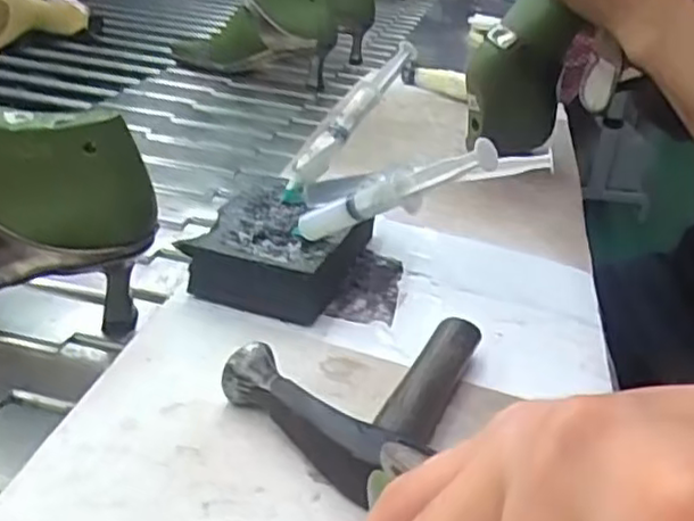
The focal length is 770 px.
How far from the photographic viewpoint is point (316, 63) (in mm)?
1068

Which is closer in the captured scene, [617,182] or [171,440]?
[171,440]

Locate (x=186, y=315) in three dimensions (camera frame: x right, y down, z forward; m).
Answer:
(-0.089, 0.031, 0.429)

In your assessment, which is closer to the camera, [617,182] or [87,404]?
[87,404]

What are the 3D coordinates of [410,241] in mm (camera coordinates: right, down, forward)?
(43, -13, 527)

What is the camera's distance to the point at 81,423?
0.340 m

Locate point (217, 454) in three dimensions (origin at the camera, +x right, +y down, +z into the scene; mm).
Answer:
(-55, 82, 331)

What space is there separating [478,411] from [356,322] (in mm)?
97

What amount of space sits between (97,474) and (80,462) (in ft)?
0.035

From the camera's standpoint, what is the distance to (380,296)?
0.466 meters

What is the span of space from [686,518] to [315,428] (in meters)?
0.218

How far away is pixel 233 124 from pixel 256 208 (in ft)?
1.464

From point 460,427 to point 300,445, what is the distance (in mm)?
80

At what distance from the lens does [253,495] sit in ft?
1.032

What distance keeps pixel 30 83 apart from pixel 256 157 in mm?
384

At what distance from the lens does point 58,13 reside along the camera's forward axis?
3.711ft

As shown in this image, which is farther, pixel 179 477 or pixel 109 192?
pixel 109 192

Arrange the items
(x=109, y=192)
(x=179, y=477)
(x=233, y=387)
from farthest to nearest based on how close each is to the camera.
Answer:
1. (x=109, y=192)
2. (x=233, y=387)
3. (x=179, y=477)

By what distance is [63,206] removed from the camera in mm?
449

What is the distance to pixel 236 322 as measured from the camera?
42.1 centimetres

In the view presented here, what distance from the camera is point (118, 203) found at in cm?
45.8

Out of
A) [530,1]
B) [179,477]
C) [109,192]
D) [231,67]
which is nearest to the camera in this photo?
[179,477]

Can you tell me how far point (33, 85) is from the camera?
0.998 metres
